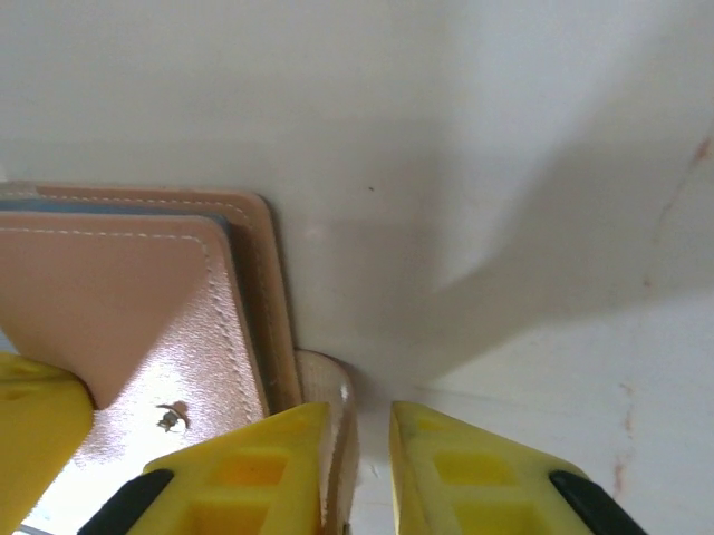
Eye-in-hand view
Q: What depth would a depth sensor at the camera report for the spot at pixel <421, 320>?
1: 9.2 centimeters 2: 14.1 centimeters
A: 1: 9.2 centimeters
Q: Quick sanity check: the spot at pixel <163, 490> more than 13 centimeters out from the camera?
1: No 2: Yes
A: 1: No
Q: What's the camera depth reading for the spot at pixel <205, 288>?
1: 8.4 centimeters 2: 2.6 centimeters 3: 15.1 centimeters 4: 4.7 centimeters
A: 1: 8.4 centimeters
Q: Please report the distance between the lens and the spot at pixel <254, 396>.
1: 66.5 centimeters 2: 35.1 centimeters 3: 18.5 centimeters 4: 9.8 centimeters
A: 4: 9.8 centimeters
